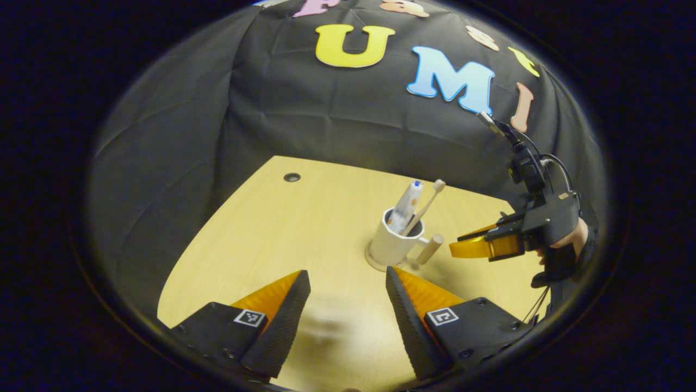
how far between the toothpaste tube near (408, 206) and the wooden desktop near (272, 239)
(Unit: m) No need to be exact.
0.31 m
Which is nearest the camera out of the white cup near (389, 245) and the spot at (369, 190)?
The white cup near (389, 245)
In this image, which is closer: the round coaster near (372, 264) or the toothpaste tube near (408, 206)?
The toothpaste tube
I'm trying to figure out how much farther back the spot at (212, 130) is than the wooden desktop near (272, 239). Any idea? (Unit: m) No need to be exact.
0.22 m
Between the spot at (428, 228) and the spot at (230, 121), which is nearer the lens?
The spot at (428, 228)
